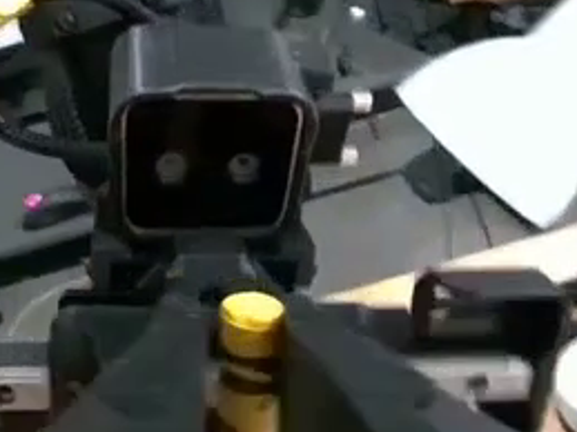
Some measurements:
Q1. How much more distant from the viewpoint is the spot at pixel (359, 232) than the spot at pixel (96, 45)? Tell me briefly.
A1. The spot at pixel (359, 232) is farther by 248.5 cm.

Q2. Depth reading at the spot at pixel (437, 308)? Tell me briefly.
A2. Close to 19.8 cm.

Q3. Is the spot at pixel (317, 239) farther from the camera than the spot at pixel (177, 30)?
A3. Yes.

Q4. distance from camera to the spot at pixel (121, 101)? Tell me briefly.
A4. Around 16.9 cm.

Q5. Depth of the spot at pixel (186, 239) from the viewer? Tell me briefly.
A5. Looks like 19.6 cm.

